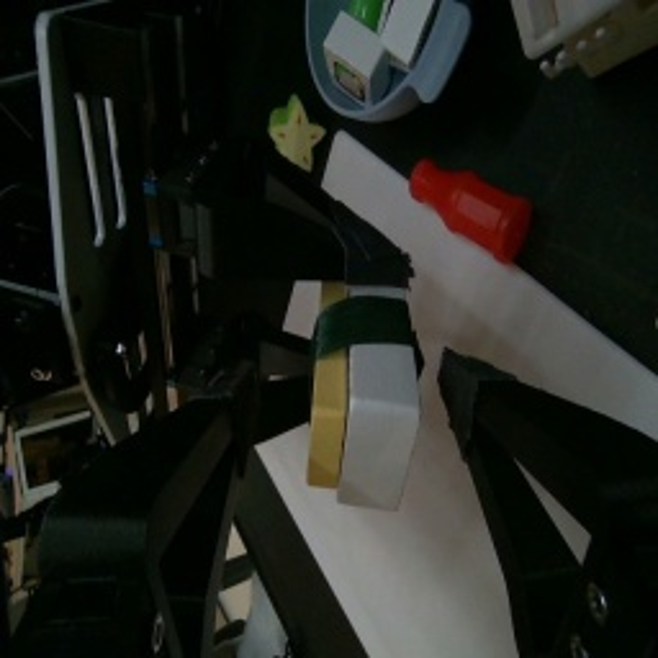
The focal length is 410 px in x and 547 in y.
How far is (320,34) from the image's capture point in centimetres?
28.8

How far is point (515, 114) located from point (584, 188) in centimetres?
5.3

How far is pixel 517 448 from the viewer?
0.098 meters

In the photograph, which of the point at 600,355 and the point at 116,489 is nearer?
the point at 116,489

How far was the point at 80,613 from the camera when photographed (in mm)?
67

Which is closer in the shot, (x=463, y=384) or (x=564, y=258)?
(x=463, y=384)

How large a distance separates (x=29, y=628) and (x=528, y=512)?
0.112 metres

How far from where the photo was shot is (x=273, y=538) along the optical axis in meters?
0.441

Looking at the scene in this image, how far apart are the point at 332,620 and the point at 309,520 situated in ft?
0.231

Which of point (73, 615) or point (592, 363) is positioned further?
point (592, 363)

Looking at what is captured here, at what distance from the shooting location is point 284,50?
0.389 meters

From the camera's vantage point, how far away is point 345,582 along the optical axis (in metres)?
0.358

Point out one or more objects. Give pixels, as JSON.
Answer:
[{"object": "seaweed band", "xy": [358, 327]}]

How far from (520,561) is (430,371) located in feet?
0.614

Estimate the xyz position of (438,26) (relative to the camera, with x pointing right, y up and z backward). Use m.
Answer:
(0.058, 0.121, -0.215)

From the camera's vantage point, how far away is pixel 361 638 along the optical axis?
13.65 inches

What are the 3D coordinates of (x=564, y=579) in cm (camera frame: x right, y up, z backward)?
(5.8, -4.7, -10.0)

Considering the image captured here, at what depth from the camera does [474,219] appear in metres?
0.235
